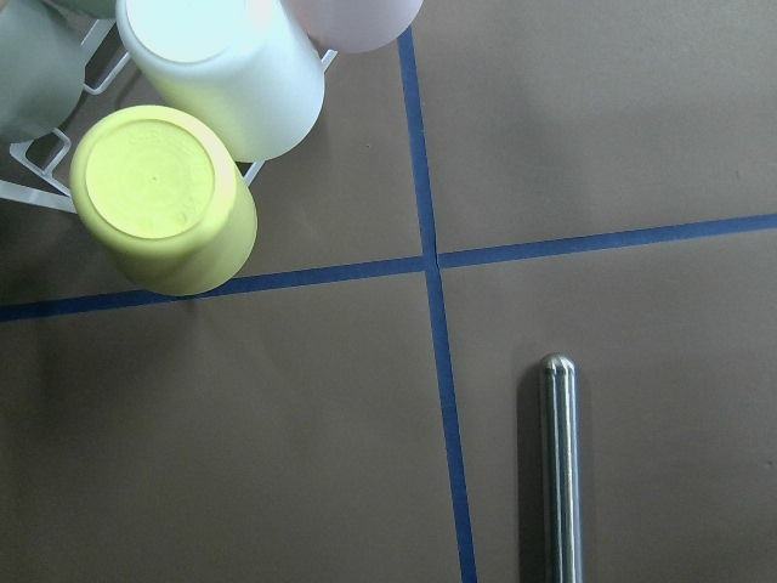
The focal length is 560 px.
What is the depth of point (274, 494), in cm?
36.4
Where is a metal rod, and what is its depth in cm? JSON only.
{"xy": [560, 383], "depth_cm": 34.8}
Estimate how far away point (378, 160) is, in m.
0.362
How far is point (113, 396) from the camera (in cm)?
36.0
